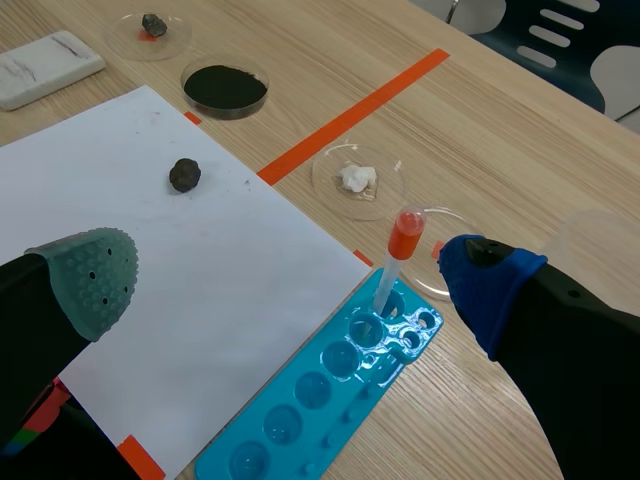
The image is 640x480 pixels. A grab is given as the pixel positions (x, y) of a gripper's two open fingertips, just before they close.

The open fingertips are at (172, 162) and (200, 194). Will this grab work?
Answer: Yes

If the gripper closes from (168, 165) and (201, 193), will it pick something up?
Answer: Yes

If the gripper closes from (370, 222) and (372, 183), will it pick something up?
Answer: No

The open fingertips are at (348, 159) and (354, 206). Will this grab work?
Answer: Yes

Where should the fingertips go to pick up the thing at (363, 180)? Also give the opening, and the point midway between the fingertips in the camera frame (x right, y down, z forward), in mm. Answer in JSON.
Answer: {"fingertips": [[345, 164], [367, 198]], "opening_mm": 43, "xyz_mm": [27, -53, 364]}

